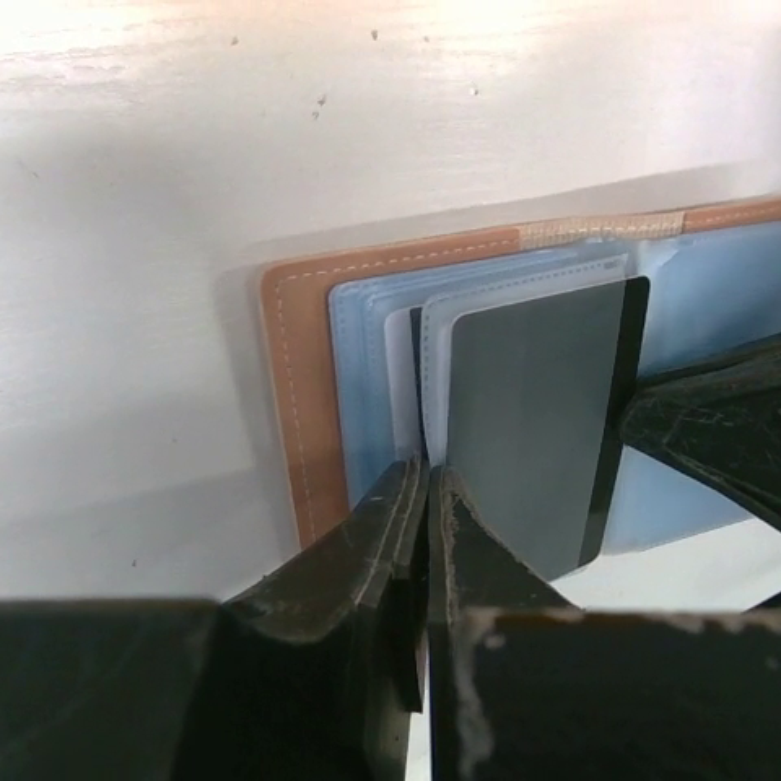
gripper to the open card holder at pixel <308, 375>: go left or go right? left
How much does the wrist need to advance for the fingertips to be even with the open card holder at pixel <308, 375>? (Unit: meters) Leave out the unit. 0.019
